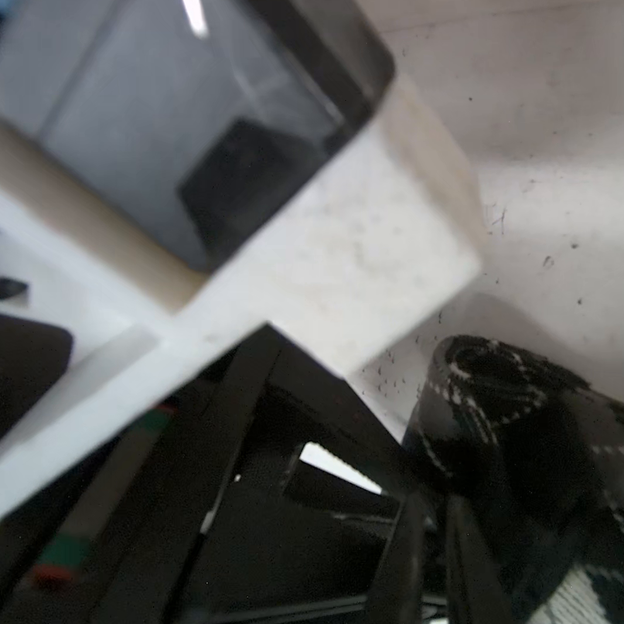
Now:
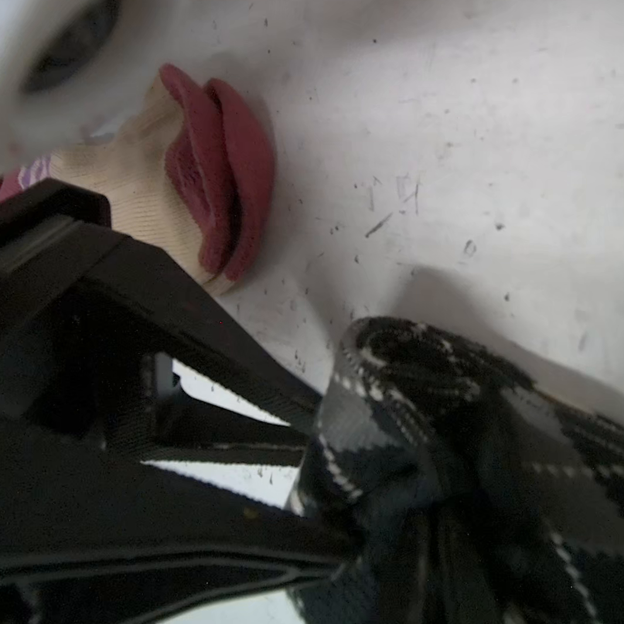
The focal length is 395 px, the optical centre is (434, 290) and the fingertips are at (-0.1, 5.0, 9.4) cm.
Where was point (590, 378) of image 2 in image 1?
out of view
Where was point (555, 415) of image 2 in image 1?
[609, 407]
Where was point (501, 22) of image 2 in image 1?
[579, 90]
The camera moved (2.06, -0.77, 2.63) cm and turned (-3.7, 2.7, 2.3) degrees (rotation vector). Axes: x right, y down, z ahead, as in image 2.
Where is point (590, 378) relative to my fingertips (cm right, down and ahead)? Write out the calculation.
Same point in image 1: out of view, so can't triangulate
Depth by eye ≈ 8.5 cm
Right of the camera = (x - centre x) * depth / focal length = (590 - 434) * 8.5 / 395 = 3.4 cm
Down from the camera = (y - centre y) * depth / focal length = (378 - 290) * 8.5 / 395 = 1.9 cm
From the fingertips = (right, down, depth) - fingertips = (3.4, 1.9, 8.5) - (-0.1, 5.0, 9.4) = (3.5, -3.1, -0.9) cm
Between the fingers? no
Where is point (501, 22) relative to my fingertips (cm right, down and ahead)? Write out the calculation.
Same point in image 1: (579, 90)
Lens distortion: small
Corrected for the turn = (579, 90) rotated by (3.7, -2.7, -2.3) degrees = (554, 55)
Parallax in x = 554 - 501 = 53 px
Pixels from centre = 554 - 434 = 120 px
Depth = (focal length * move right - pixels from centre * move ahead) / parallax = (395 * 2.06 - 120 * 2.63) / 53 = (813.7 - 315.6) / 53 = 498.1 / 53 = 9.4 cm
Right of the camera ≈ 1.6 cm
Down from the camera ≈ -6.0 cm
From the fingertips = (right, down, depth) - fingertips = (1.6, -6.0, 9.4) - (-0.1, 5.0, 9.4) = (1.7, -11.0, 0.0) cm
Between the fingers? no
